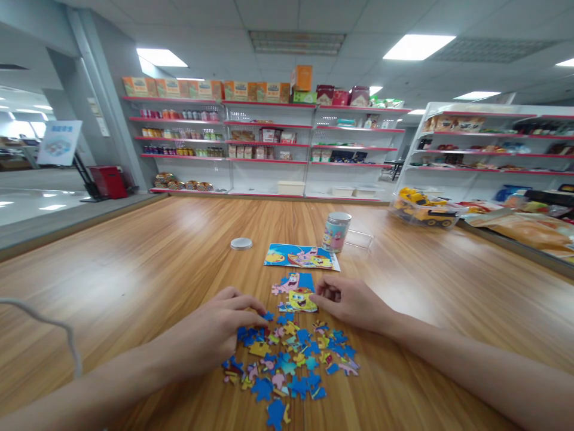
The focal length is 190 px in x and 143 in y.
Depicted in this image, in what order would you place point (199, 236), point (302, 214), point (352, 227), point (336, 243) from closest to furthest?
point (336, 243) → point (199, 236) → point (352, 227) → point (302, 214)

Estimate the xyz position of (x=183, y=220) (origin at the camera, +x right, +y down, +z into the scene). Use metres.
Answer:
(-0.340, 0.020, 0.612)

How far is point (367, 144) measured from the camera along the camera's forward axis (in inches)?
100.90

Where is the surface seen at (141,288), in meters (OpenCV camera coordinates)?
(-0.255, 0.169, 0.325)

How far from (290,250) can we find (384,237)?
312 millimetres

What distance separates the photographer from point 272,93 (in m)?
2.136

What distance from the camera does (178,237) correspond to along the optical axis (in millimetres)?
503

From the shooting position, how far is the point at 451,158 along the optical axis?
2.832m

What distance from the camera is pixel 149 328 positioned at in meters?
0.259

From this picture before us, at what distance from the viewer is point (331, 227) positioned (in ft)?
1.426

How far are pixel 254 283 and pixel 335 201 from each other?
679mm

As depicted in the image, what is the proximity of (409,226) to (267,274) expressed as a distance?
0.567 metres

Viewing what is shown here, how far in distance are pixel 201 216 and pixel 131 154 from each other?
2.929m

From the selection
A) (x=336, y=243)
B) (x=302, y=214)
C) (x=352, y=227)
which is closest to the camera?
(x=336, y=243)

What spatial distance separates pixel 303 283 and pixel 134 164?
11.317 ft

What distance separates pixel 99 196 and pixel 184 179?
1.206 metres

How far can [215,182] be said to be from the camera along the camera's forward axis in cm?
302.5

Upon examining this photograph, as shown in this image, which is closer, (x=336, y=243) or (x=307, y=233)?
(x=336, y=243)

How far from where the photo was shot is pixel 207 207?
29.45 inches

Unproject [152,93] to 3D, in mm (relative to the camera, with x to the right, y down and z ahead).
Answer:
(-1623, -1948, 2184)

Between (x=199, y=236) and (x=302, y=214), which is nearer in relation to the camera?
(x=199, y=236)

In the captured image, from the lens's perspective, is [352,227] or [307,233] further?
[352,227]

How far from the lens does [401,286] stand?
1.185 ft
